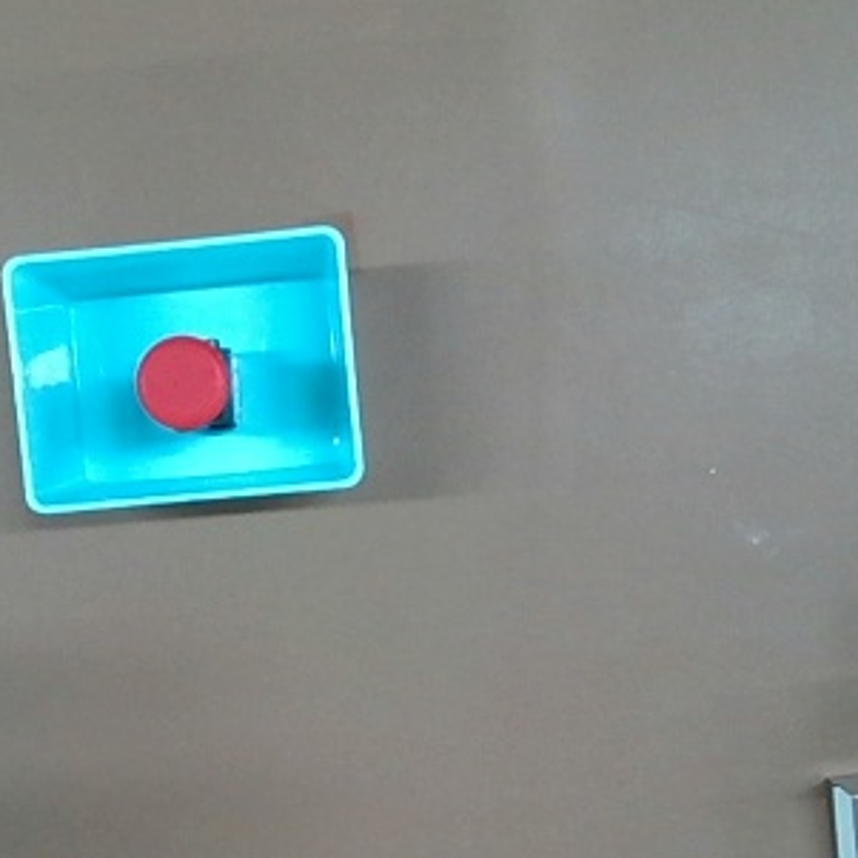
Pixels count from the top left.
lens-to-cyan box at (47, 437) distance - 498mm
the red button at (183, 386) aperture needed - 41mm
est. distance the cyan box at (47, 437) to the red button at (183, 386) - 80mm
